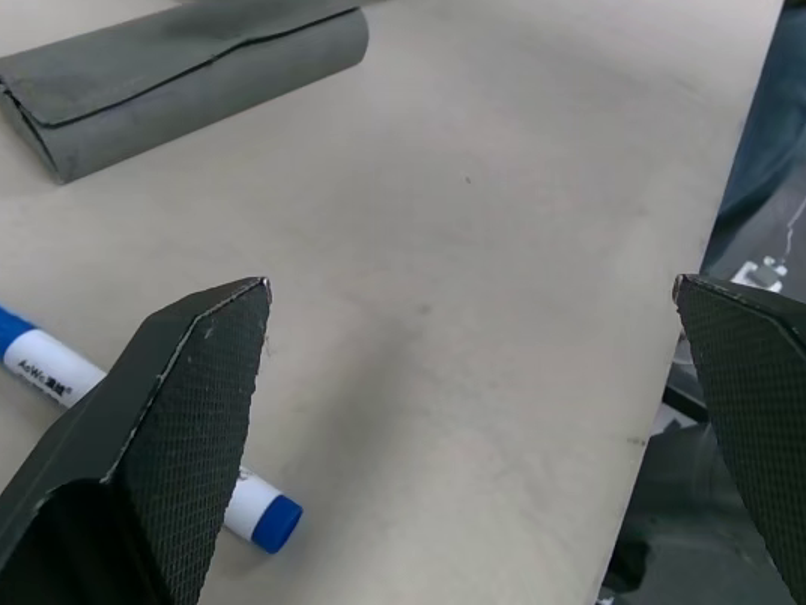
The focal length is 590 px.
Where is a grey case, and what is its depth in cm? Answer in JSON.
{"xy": [93, 100], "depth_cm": 22.2}
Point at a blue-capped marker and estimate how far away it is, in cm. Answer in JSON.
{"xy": [263, 515], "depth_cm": 14.2}
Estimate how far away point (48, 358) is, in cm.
16.0
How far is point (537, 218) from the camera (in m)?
0.25
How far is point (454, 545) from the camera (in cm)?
16.3
